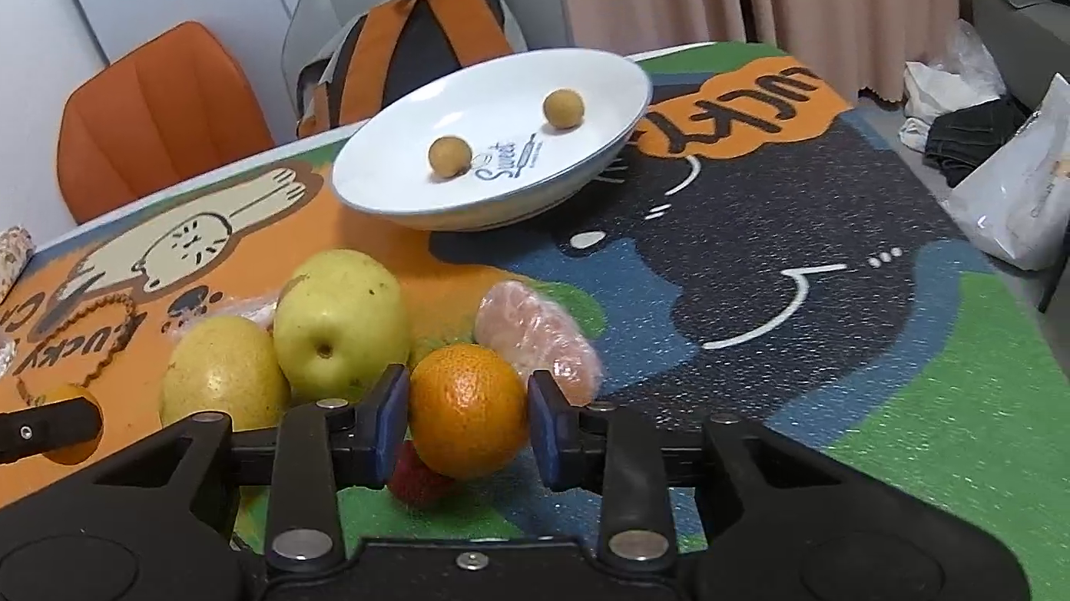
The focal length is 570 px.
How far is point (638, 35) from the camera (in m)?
1.44
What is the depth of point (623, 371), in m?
0.21
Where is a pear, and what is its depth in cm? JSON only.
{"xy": [226, 384], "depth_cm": 20.4}
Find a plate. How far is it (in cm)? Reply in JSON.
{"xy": [495, 143], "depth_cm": 38.7}
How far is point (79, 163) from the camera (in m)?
0.97
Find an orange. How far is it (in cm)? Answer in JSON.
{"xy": [469, 411], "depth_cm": 13.1}
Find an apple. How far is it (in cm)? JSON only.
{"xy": [341, 327], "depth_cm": 20.7}
